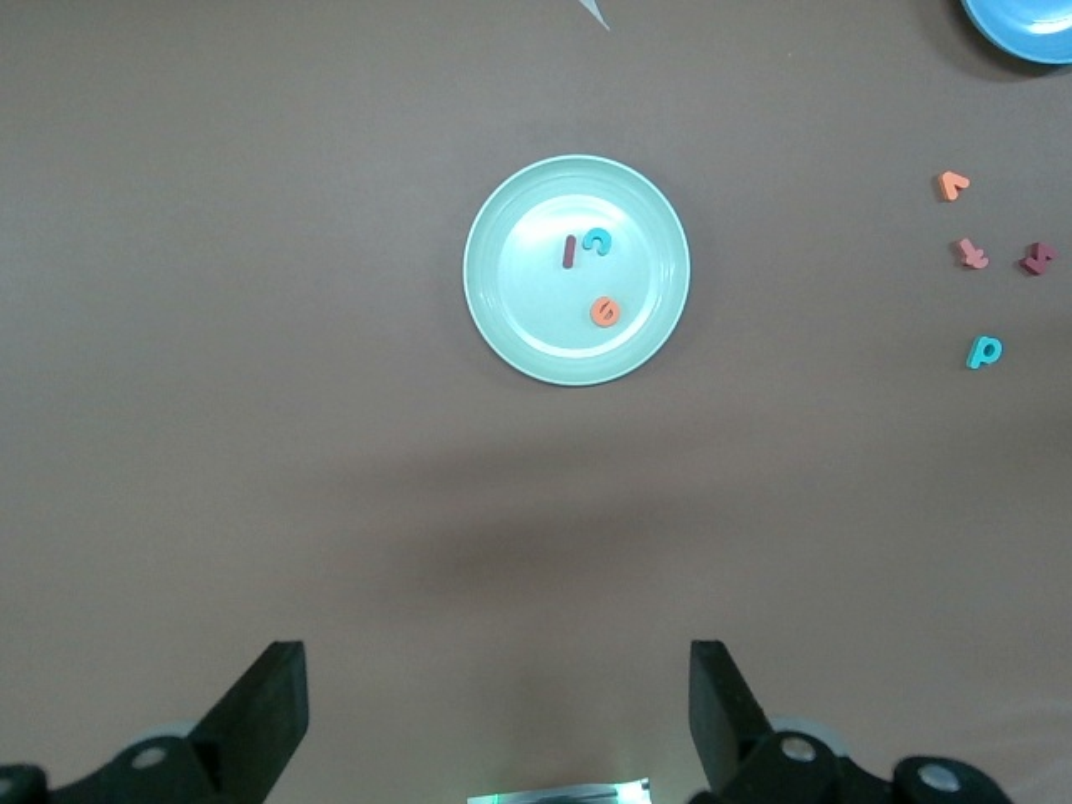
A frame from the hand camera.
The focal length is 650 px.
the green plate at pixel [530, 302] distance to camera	585 mm
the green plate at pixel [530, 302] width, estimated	196 mm
